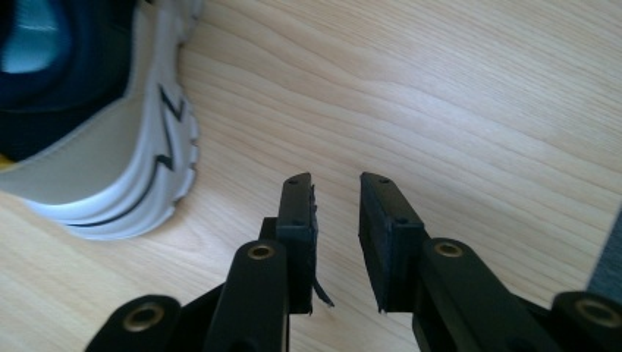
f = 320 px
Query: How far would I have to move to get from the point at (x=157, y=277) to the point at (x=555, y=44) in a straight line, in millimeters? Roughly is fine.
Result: About 249 mm.
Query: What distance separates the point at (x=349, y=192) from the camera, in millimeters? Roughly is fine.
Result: About 170 mm.
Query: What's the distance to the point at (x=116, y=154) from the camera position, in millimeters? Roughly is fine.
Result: About 133 mm.
